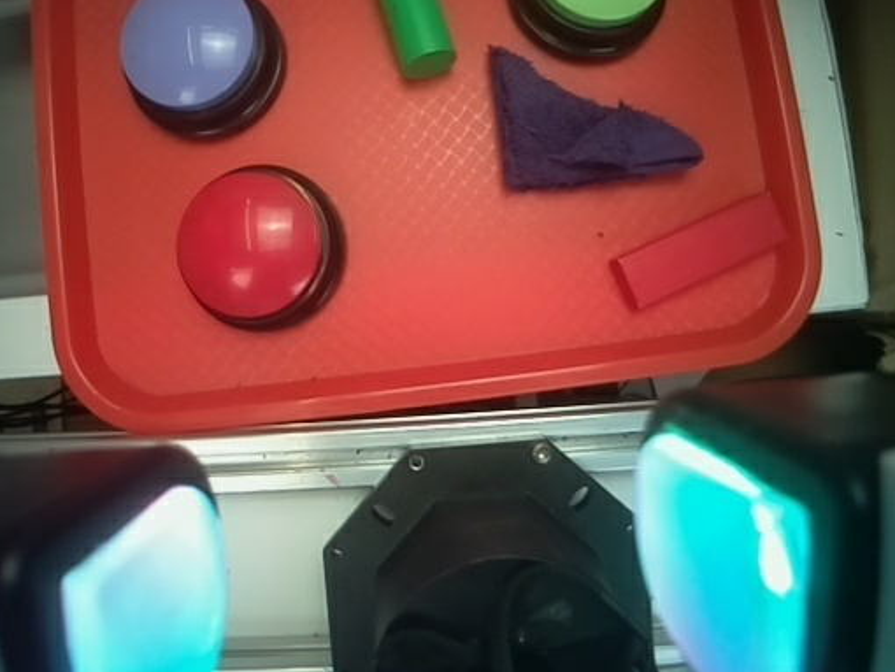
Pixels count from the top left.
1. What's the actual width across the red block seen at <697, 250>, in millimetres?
30 millimetres, roughly.
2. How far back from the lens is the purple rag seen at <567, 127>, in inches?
Looks like 12.1 inches.
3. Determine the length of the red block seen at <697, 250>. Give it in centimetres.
9.2 centimetres end to end.
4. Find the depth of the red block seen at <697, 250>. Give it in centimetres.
Somewhere near 30.2 centimetres.
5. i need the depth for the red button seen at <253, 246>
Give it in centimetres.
It's roughly 27.8 centimetres from the lens.
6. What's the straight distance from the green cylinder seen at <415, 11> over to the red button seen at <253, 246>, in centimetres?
14.9 centimetres or so.
